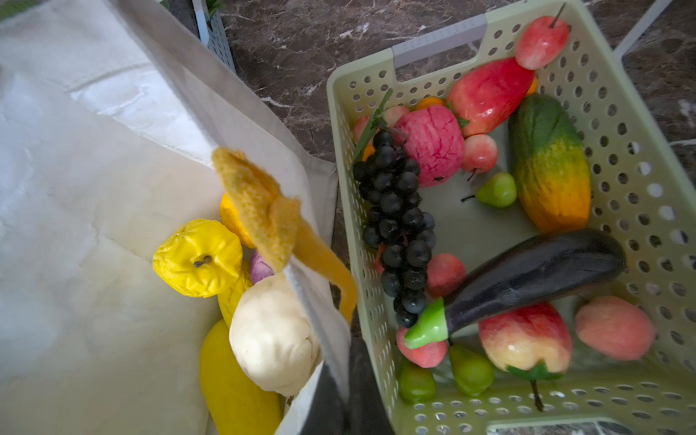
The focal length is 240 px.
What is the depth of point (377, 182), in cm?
20.1
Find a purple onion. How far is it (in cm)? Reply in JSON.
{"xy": [257, 268], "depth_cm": 22.4}
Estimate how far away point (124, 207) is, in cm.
18.5
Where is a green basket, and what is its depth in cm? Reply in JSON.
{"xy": [588, 68], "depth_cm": 18.9}
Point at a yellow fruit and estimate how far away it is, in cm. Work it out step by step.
Position in the image: (197, 260)
Edges: (175, 233), (229, 287)
Size in the image = sqrt((229 - 175)^2 + (287 - 233)^2) = 76 px
True size ≈ 6.1 cm
Distance = focal length * true size / size in the image = 240 * 6.1 / 76 = 19.3 cm
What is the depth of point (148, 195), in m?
0.195
